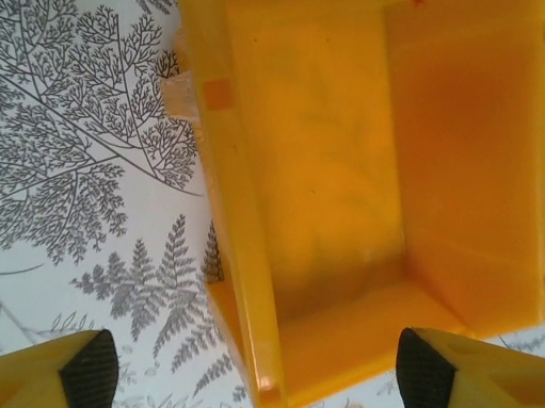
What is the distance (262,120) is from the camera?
186 millimetres

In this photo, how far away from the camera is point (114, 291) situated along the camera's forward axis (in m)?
0.179

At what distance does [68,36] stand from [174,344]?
0.140 meters

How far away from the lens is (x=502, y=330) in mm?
179

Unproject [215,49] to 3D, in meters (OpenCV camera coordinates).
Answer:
(-0.013, -0.037, 0.097)

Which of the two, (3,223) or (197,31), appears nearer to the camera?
(197,31)

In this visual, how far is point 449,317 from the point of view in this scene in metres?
0.202

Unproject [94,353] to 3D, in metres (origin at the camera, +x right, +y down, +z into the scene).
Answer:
(-0.035, 0.030, 0.081)

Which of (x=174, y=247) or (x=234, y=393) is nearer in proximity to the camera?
(x=174, y=247)

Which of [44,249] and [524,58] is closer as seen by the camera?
[524,58]

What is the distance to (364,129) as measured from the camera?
205 millimetres

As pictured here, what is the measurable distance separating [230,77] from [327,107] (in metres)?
0.104

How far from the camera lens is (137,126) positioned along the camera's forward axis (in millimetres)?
167

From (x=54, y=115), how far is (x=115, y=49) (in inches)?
1.38

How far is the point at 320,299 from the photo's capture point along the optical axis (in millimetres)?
216

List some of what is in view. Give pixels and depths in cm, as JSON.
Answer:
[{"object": "yellow-orange bin", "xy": [236, 208], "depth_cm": 10.7}]

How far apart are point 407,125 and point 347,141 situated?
29 mm

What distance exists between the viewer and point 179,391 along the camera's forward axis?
0.659 feet
